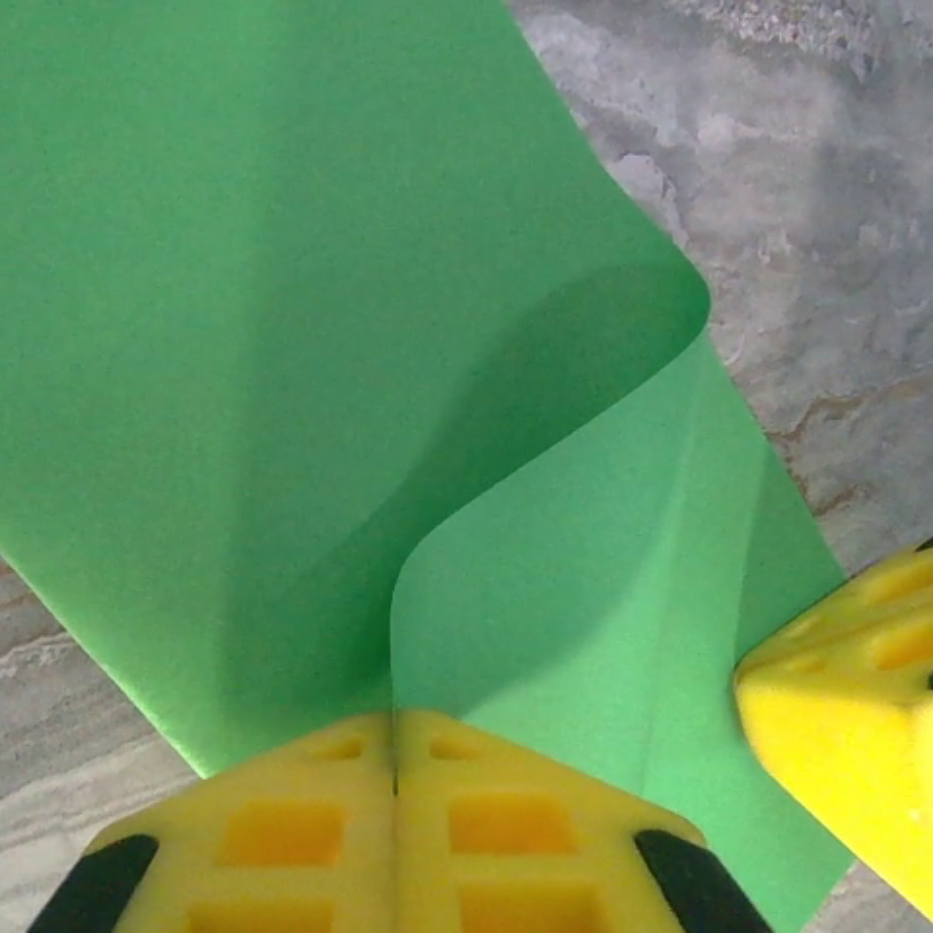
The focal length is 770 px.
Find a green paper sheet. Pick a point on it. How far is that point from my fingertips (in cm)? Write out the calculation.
Where the fingertips would meet: pixel (389, 754), depth: about 9.3 cm
Green paper sheet: pixel (267, 311), depth: about 9.5 cm
Forward = object depth - fingertip depth = 9.5 - 9.3 = 0.2 cm
Right of the fingertips: about -1.5 cm
Down from the fingertips: about -5.4 cm
Total distance = sqrt(forward^2 + right^2 + down^2) = sqrt(0.2^2 + (-1.5)^2 + (-5.4)^2) = 5.6 cm
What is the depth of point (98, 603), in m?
0.090
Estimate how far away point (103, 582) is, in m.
0.090
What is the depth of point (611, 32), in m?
0.115
